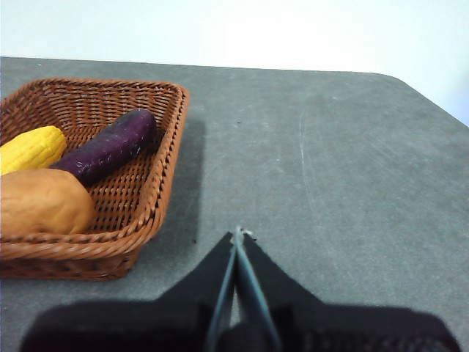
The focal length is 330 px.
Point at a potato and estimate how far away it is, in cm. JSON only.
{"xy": [42, 199], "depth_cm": 21.9}
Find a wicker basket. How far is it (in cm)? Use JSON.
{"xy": [130, 198], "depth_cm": 31.8}
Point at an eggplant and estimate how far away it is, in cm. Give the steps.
Position in the image: (121, 141)
Edge pixels: (97, 135), (119, 167)
Apparent size = sqrt((119 - 97)**2 + (167 - 135)**2) = 39 px
Real size ~ 3.9 cm
Depth = focal length * real size / apparent size = 330 * 3.9 / 39 = 33.0 cm
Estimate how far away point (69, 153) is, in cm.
30.6
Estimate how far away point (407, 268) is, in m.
0.284
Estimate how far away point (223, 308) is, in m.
0.090
